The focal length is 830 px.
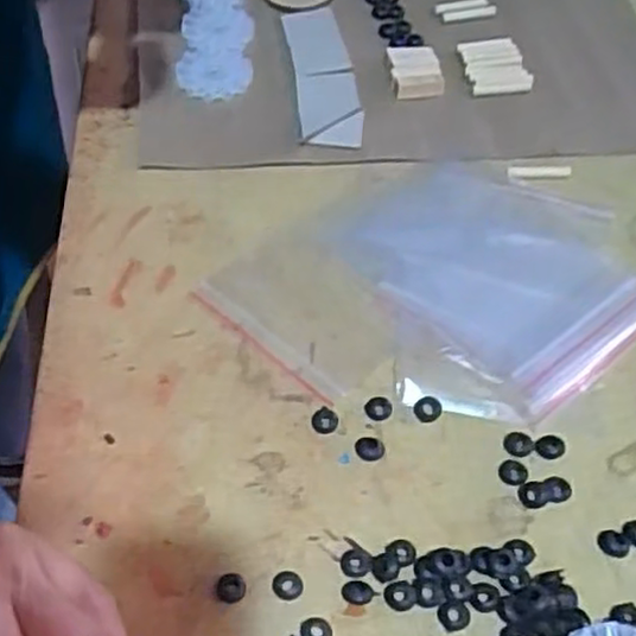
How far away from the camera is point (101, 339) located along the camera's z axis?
0.330 meters

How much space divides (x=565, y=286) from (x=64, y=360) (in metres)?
0.209

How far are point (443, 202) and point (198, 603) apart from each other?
0.217m

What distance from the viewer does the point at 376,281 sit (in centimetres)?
36.0

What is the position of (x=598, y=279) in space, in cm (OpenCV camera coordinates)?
(11.5, -1.5, 37.2)

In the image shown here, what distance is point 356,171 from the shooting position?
41.5cm

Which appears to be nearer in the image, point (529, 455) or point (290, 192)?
point (529, 455)

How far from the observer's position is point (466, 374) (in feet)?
1.101

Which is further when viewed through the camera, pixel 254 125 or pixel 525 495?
pixel 254 125

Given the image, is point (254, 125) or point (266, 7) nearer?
point (254, 125)

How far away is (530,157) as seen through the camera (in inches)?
16.93

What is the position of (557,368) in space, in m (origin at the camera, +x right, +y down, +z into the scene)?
(0.091, 0.021, 0.338)

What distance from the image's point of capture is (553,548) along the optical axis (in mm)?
294

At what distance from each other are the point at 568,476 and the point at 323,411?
0.302 feet

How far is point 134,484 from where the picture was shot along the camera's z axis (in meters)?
0.291

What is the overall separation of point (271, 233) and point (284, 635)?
0.601 feet

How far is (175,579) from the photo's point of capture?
26.9cm

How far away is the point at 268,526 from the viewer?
28.7 centimetres

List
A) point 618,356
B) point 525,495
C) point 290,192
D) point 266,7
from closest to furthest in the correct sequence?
1. point 525,495
2. point 618,356
3. point 290,192
4. point 266,7

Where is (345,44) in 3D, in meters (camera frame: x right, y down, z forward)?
(0.012, -0.148, 0.476)

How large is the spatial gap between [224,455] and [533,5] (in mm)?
348

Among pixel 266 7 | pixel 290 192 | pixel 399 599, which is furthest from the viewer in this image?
pixel 266 7

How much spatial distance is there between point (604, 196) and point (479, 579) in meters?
0.213
